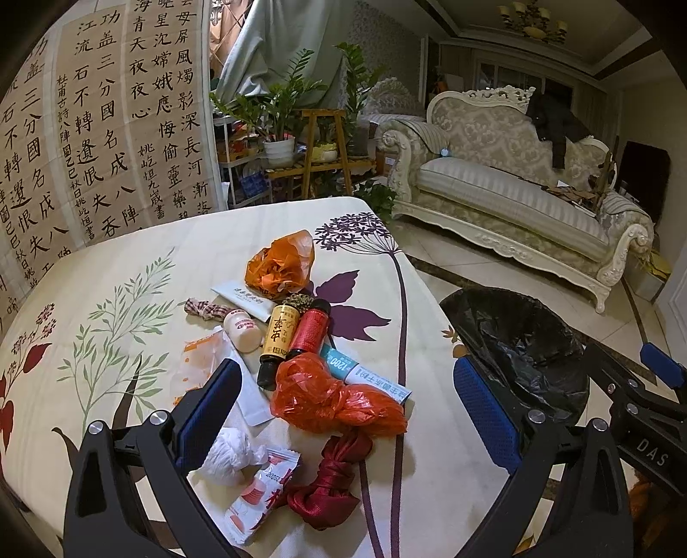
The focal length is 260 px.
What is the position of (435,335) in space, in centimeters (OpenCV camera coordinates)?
(7.8, 4.1, 22.0)

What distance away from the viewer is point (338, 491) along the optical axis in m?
0.113

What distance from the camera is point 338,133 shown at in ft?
3.567

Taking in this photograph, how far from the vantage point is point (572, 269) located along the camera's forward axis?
1114 mm

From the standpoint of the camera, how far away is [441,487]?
0.404 ft

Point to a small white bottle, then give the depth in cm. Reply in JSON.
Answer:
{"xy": [241, 327], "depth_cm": 19.6}

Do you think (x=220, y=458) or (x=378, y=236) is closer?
(x=220, y=458)

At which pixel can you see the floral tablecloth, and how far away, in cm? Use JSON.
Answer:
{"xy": [129, 266], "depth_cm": 30.6}

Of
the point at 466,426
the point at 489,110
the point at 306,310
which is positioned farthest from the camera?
the point at 489,110

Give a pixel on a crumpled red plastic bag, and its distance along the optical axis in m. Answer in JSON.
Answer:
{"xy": [335, 399], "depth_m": 0.141}

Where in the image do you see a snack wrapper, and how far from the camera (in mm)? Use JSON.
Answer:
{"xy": [258, 493], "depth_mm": 108}

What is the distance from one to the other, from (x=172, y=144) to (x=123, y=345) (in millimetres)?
887

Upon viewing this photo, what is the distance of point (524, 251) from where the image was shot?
4.176 ft

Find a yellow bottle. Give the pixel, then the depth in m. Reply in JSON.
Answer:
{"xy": [278, 334], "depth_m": 0.194}

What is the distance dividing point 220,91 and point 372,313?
127.8 centimetres

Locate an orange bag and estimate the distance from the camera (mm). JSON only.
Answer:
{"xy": [281, 261], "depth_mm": 228}

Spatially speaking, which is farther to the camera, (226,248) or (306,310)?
(226,248)

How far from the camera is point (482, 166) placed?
56.01 inches

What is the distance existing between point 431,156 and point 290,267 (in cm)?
162.5

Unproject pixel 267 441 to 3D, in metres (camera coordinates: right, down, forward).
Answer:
(-0.054, 0.103, 0.151)

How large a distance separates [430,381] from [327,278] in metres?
0.153

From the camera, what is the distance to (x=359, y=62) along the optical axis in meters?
0.915

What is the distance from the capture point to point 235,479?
121 mm
